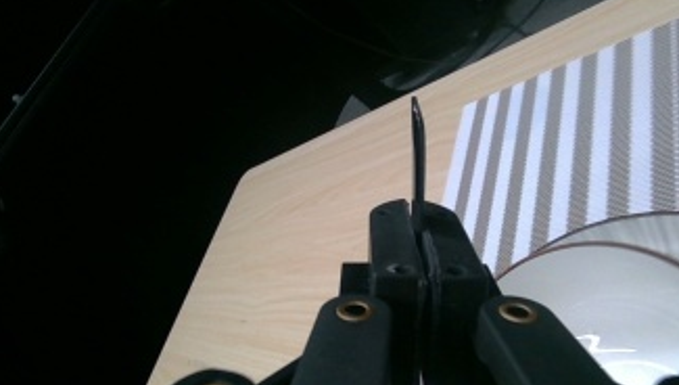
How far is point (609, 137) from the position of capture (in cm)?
26.8

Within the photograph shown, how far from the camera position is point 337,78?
1.595 m

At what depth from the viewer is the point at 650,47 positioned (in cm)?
27.7

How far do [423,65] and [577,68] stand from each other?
132.0 centimetres

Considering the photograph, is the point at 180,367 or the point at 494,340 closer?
the point at 494,340

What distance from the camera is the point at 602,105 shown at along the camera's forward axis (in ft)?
0.930

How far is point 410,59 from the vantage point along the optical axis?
155.9cm

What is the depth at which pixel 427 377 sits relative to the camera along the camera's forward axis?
81mm

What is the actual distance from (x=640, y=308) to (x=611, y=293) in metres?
0.011

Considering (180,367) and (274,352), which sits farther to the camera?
(180,367)

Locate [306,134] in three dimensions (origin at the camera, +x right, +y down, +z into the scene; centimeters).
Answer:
(-11.2, -19.5, 156.6)

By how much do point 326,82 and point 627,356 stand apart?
1518 mm

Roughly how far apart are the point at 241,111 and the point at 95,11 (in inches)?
17.79

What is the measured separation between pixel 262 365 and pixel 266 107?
114.3 centimetres

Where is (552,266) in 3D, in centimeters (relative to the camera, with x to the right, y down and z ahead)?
(8.5, 3.0, 17.6)

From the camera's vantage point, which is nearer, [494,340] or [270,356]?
[494,340]

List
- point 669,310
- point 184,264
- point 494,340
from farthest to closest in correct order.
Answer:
point 184,264, point 669,310, point 494,340

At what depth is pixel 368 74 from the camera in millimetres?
1588

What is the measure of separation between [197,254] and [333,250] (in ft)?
3.196

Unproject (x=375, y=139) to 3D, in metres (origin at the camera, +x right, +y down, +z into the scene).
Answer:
(0.039, -0.058, 0.495)

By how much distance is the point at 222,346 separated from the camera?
530 millimetres

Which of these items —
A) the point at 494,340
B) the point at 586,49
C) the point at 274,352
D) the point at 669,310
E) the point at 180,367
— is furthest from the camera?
the point at 180,367

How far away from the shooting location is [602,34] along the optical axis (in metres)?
0.315
